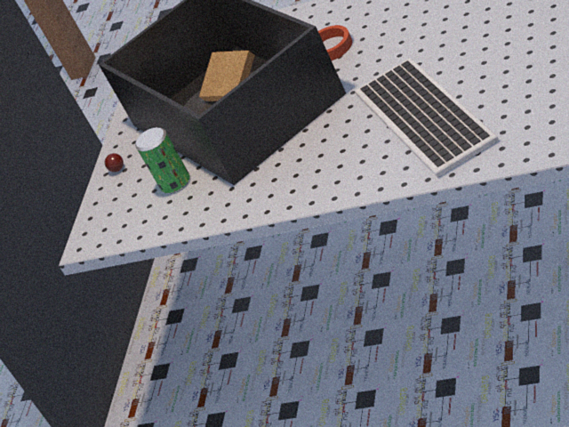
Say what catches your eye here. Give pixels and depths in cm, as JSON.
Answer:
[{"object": "can", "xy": [163, 160], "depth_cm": 276.6}, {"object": "ball", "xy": [114, 162], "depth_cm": 292.6}]

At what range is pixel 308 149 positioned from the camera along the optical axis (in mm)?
2755

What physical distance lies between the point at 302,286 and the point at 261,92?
2.623ft

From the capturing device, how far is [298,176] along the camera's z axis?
270.2 cm

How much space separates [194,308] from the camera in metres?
3.502

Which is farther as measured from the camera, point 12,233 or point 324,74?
point 12,233

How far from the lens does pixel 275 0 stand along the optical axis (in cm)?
445.6

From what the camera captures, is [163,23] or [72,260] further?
[163,23]

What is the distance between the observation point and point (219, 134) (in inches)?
106.20

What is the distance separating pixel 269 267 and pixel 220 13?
28.21 inches

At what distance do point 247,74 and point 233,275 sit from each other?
30.25 inches

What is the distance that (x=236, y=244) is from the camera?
362.6 cm

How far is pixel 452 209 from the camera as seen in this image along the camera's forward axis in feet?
11.166

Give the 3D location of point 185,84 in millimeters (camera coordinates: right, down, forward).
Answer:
(-215, -278, 3090)

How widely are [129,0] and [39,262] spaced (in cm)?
185.2

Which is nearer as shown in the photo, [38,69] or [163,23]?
[163,23]

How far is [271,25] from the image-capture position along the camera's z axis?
9.482 ft

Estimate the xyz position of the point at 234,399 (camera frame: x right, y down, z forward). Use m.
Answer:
(-0.113, 0.419, 3.211)
